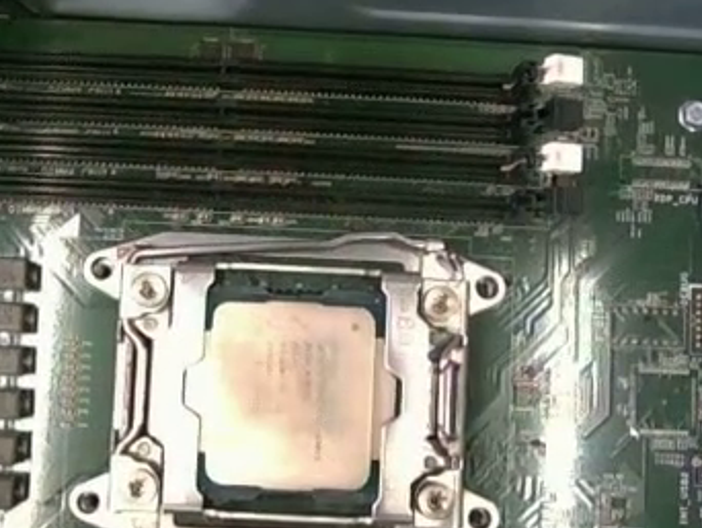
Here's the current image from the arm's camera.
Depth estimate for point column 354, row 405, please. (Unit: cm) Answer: 18.9 centimeters
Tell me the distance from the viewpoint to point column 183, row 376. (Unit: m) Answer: 0.187 meters
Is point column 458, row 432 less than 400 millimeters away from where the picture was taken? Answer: yes
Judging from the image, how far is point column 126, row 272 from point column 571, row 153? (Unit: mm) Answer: 106 millimeters
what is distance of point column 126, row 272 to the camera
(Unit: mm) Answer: 190 millimeters
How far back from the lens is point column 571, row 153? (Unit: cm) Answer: 19.1 centimeters
